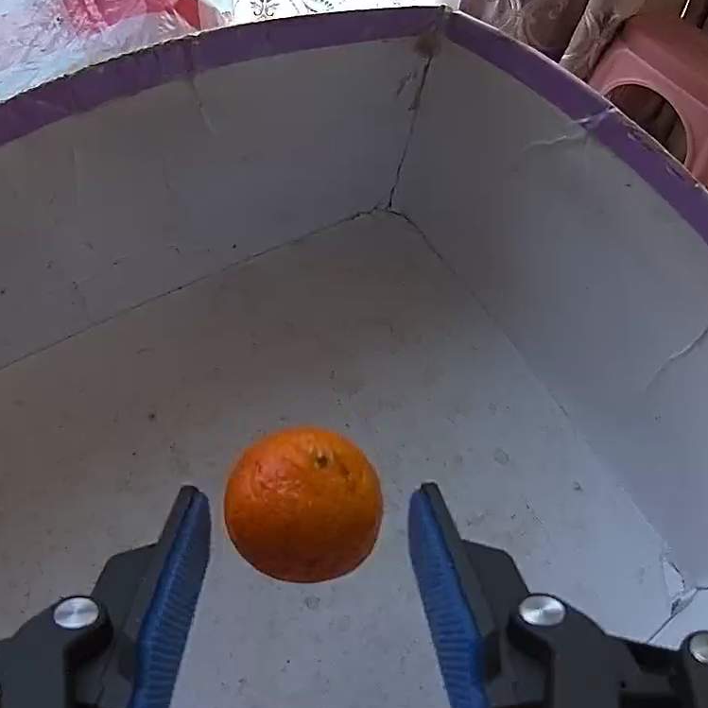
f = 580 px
teleop here, will the orange at (301, 494) fit between the pads at 0.6 inches open?
no

What's the z-distance of the orange at (301, 494) from the camera? Tell me briefly.
4 inches.

